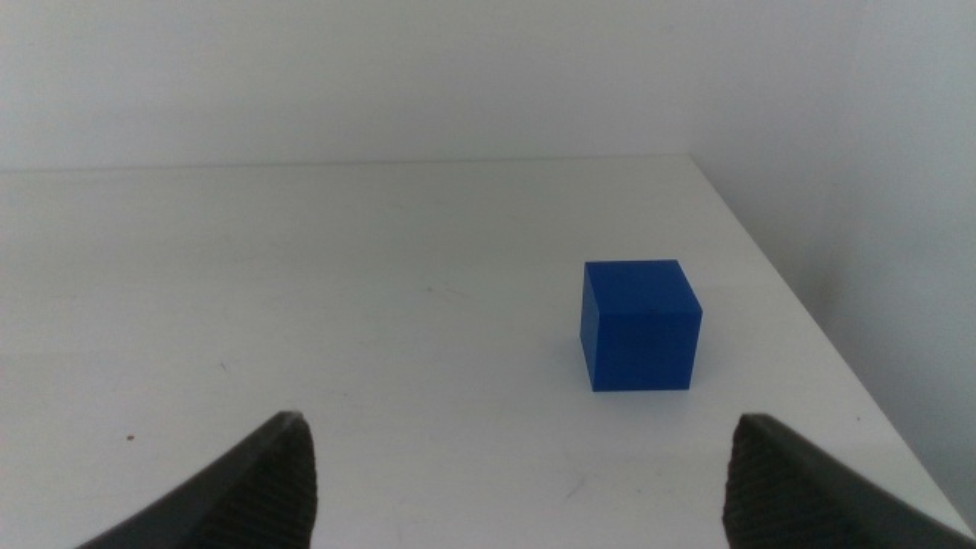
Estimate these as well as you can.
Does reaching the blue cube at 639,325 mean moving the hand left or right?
right
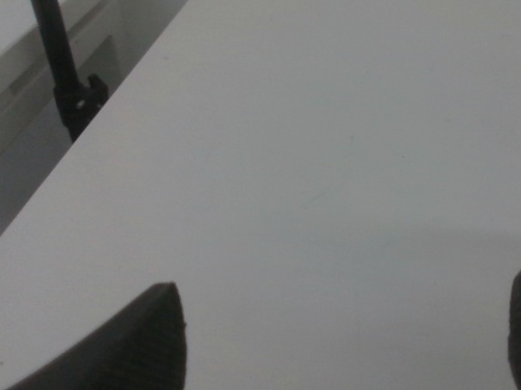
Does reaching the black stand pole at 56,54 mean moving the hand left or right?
left
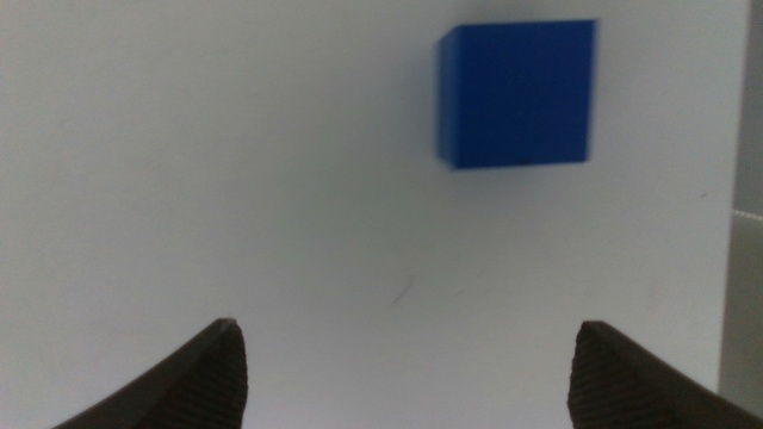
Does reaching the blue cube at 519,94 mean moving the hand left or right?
right
